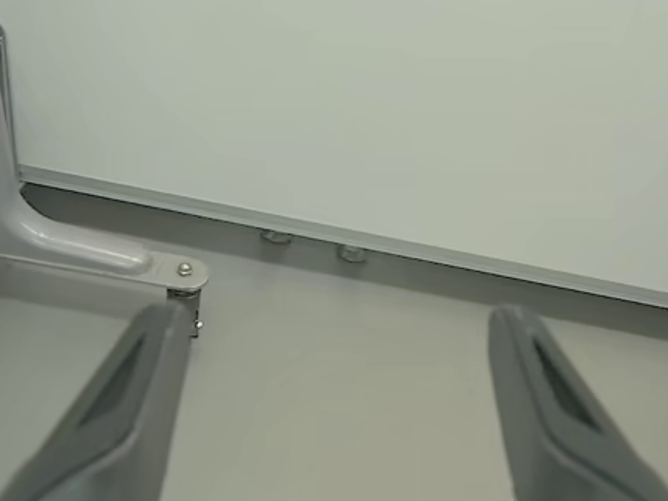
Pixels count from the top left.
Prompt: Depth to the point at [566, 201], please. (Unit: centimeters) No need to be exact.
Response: 79 cm

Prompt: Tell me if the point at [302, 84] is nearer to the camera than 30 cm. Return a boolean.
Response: false

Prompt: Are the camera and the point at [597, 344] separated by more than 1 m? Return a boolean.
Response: false

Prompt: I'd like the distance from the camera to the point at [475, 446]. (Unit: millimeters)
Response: 714 mm

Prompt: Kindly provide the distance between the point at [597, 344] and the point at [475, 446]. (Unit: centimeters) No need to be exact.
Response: 24 cm

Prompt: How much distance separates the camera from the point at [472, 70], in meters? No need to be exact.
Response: 0.71 m

